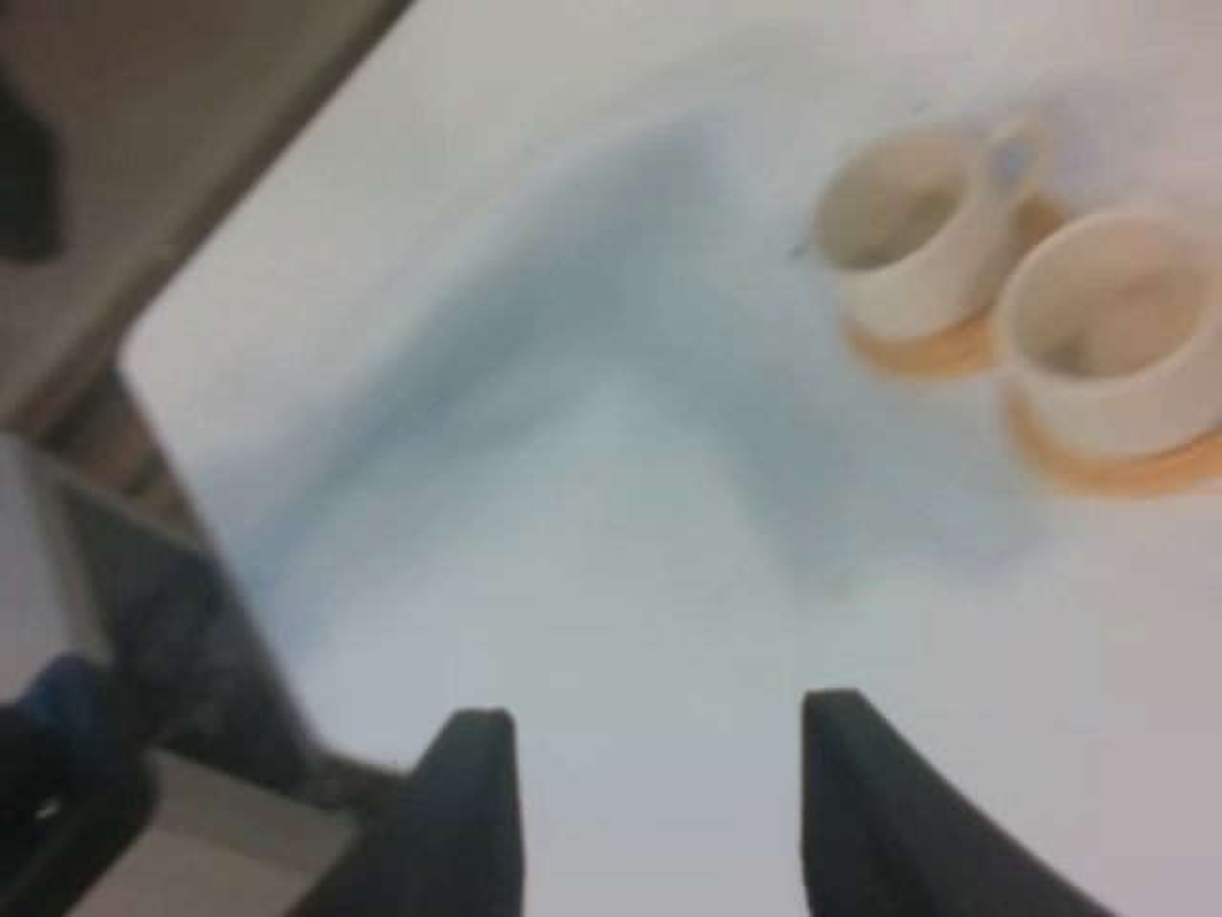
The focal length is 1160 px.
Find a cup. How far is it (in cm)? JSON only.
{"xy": [913, 220], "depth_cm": 40.2}
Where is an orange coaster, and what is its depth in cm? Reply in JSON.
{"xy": [961, 352], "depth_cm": 39.2}
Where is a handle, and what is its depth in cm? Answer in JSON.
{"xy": [1028, 128], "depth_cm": 39.5}
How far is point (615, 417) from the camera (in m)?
0.471
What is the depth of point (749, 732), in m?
0.365
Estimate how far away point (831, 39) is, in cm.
52.0
